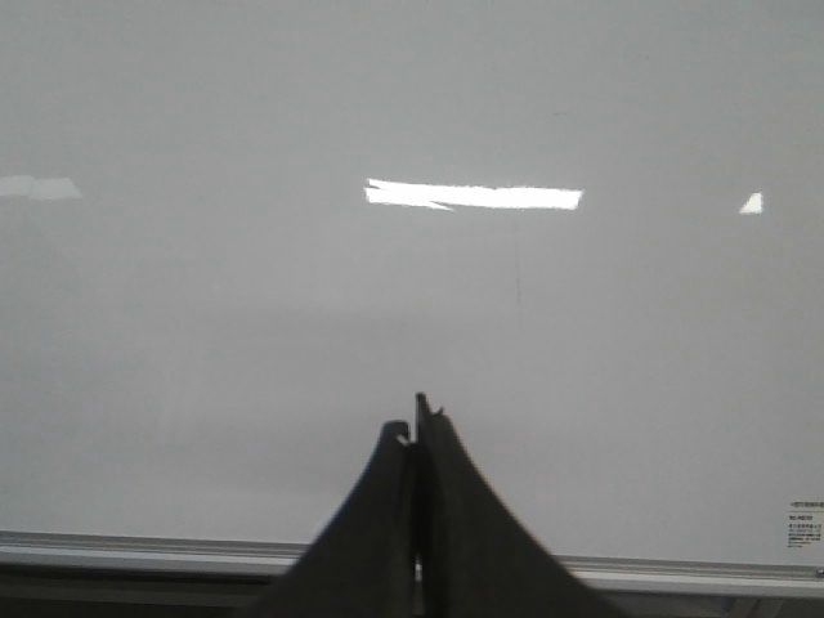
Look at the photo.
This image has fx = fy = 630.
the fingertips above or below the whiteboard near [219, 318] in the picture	Below.
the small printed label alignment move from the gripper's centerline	Right by 23 cm and down by 18 cm.
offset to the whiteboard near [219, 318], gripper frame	Left by 11 cm, down by 7 cm and forward by 24 cm.
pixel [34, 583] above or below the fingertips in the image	Below.
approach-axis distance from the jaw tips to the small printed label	21 cm.
